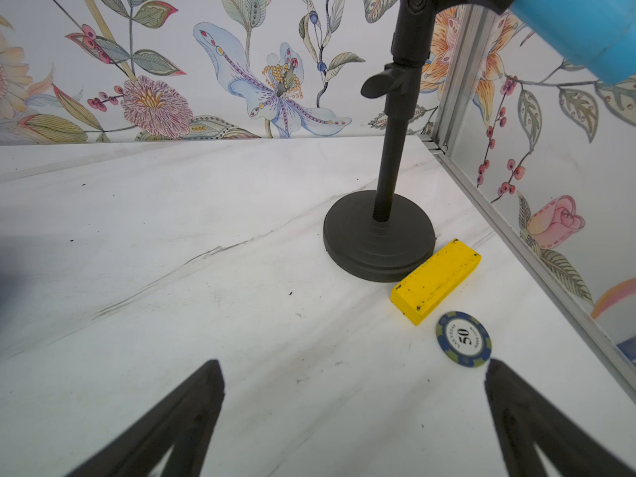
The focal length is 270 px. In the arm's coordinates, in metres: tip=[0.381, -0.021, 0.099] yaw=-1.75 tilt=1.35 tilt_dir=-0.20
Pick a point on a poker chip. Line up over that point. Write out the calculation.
Poker chip: at (463, 339)
Where the gripper would land: (344, 453)
Error right in the image: about 0.089 m
Error up in the image: about 0.067 m
Image right, in the arm's axes = (cos(yaw), sin(yaw)) = (cos(-1.75), sin(-1.75)) = (-0.178, -0.984)
Image up, in the arm's axes = (-sin(yaw), cos(yaw)) = (0.984, -0.178)
Move = error right * image right + error up * image up = 0.089 * (-0.178, -0.984) + 0.067 * (0.984, -0.178) = (0.050, -0.100) m
New position = tip + move = (0.381, -0.021) + (0.050, -0.100) = (0.431, -0.121) m
Length of the move = sqrt(0.050^2 + (-0.100)^2) = 0.112 m
Lined up to begin with (within 0.02 m)? 0.112 >= 0.02, so no
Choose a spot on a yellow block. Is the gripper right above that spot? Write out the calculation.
Yellow block: at (436, 280)
Where the gripper would land: (344, 453)
Error right in the image: about 0.073 m
Error up in the image: about 0.107 m
Image right, in the arm's axes = (cos(yaw), sin(yaw)) = (cos(-1.75), sin(-1.75)) = (-0.178, -0.984)
Image up, in the arm's axes = (-sin(yaw), cos(yaw)) = (0.984, -0.178)
Move = error right * image right + error up * image up = 0.073 * (-0.178, -0.984) + 0.107 * (0.984, -0.178) = (0.092, -0.091) m
New position = tip + move = (0.381, -0.021) + (0.092, -0.091) = (0.473, -0.112) m
Length of the move = sqrt(0.092^2 + (-0.091)^2) = 0.129 m
Lined up (within 0.02 m)? 0.129 >= 0.02, so no
